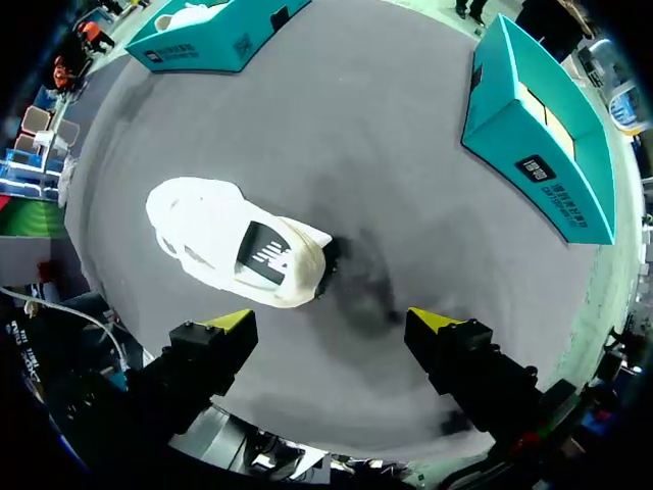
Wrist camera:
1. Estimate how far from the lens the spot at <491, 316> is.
262 mm
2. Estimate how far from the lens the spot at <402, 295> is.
270 mm
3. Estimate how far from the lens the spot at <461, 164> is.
268 mm
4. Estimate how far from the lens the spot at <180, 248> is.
192 mm
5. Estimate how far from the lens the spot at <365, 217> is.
274 mm
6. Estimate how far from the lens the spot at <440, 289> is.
268 mm
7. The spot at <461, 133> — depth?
269 mm
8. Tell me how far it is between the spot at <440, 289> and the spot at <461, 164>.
185 mm
